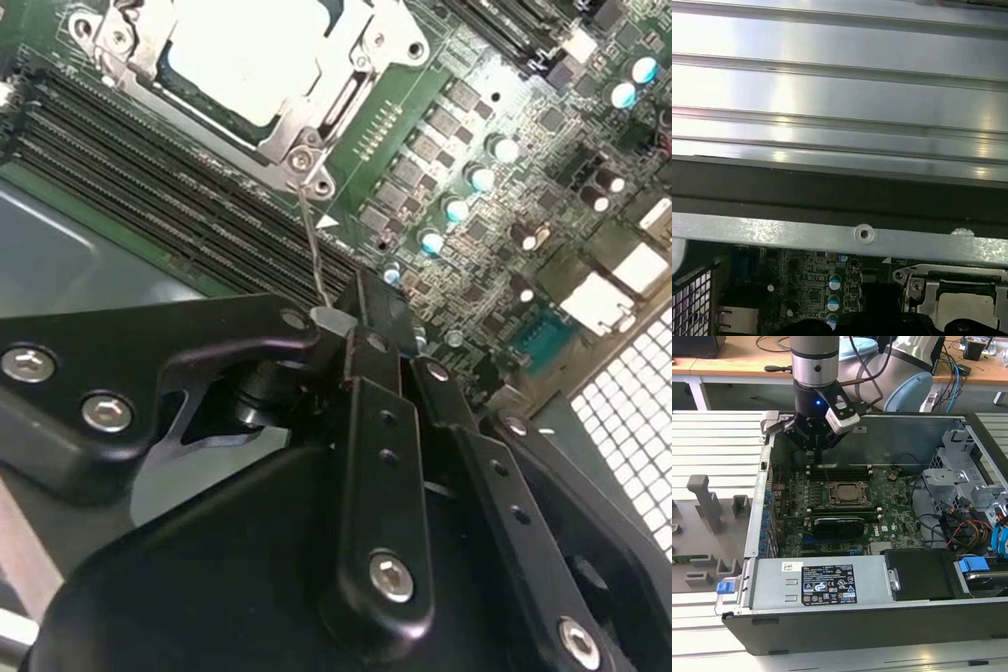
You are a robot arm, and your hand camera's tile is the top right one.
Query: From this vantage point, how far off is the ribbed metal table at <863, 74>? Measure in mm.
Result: Maybe 247 millimeters.
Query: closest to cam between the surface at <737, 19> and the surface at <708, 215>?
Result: The surface at <708, 215> is closer to the camera.
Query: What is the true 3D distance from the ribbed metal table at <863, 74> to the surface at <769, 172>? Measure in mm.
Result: Just about 189 millimeters.
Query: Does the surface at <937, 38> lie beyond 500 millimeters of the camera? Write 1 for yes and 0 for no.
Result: 0
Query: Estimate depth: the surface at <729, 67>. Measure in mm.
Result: The surface at <729, 67> sits about 247 millimeters away.
